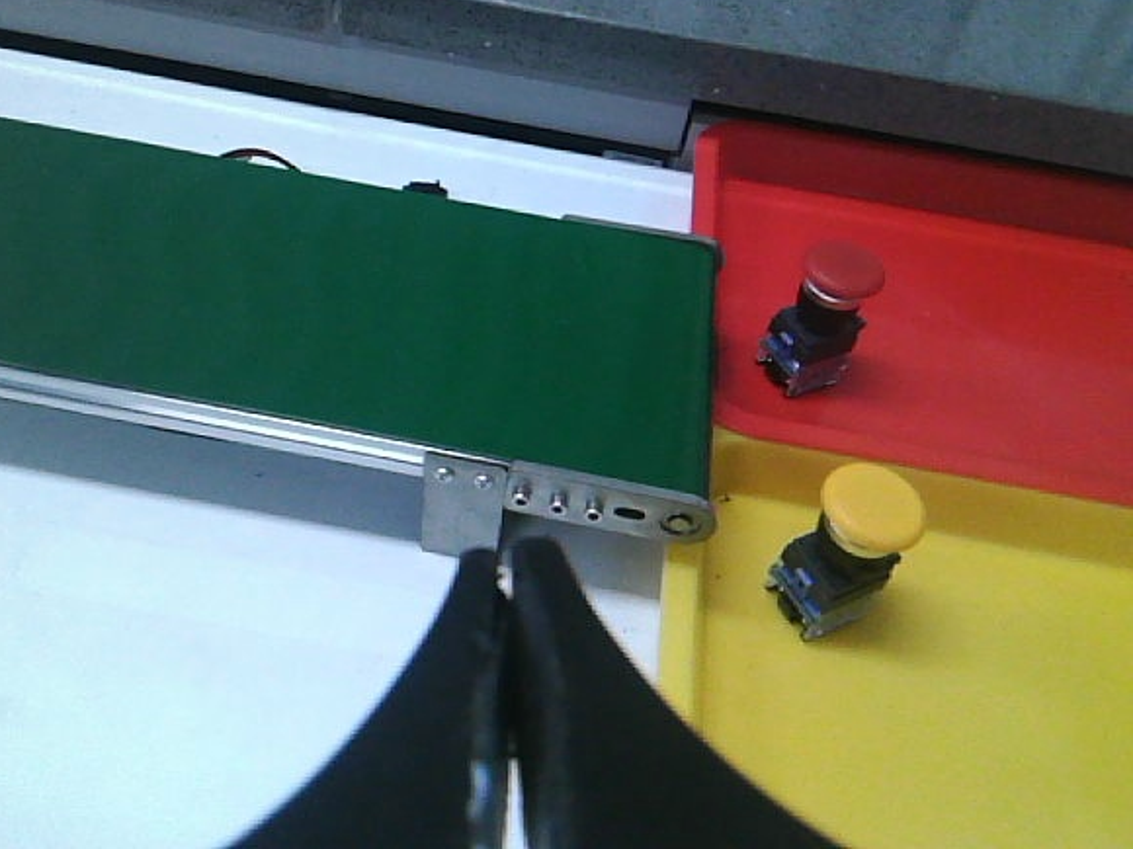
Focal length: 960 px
Operator: Test: the yellow button at (874, 512) width greater than 3 inches?
Robot: no
Operator: Which of the red button at (840, 268) and the yellow tray at (962, 717) is at the greater distance from the camera?
Robot: the red button
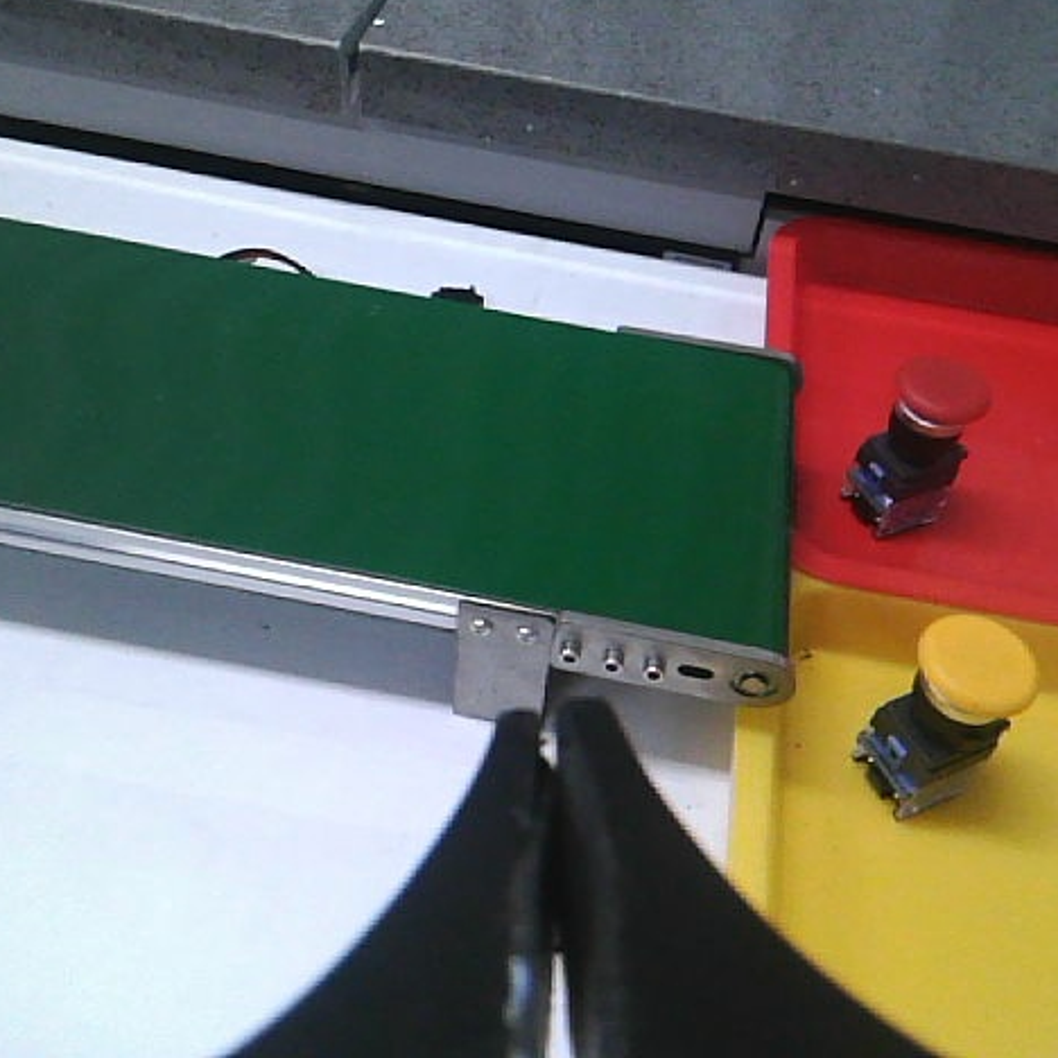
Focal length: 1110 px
Operator: Which of the red button at (941, 389) and the yellow button at (982, 674) is at the greater distance from the camera?
Robot: the red button
